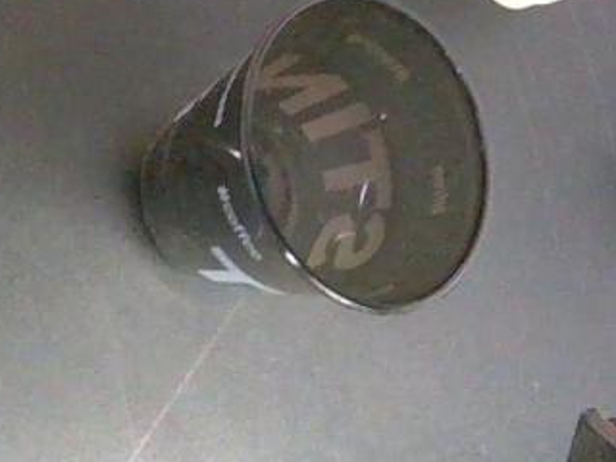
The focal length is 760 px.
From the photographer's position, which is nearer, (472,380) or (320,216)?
(320,216)

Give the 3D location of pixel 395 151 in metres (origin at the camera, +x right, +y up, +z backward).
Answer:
(0.028, 0.027, -0.255)

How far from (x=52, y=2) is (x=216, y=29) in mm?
66

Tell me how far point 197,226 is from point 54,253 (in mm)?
56

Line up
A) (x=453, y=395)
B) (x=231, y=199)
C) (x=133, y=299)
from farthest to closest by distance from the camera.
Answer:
(x=453, y=395), (x=133, y=299), (x=231, y=199)

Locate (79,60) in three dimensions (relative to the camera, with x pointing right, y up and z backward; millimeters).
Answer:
(-80, 60, -255)

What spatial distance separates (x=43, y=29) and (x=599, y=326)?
31.6 cm

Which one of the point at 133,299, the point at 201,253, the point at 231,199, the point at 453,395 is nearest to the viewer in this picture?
the point at 231,199

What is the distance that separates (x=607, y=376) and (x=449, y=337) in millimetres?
116

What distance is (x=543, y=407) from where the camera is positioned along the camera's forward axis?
1.246 feet

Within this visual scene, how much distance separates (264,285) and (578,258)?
244mm

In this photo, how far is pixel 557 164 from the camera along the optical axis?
0.412 meters

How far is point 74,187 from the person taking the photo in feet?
0.816

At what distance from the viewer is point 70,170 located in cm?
24.9

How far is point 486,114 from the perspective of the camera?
38.2 centimetres

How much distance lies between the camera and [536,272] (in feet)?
1.277

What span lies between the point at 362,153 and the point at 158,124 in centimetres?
7.4

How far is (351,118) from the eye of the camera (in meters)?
0.261

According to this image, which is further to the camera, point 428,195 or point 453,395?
point 453,395

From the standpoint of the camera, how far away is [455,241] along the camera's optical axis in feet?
0.754

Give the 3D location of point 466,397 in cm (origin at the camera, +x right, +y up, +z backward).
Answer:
(6.9, -7.3, -34.9)

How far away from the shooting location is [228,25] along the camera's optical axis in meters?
0.295
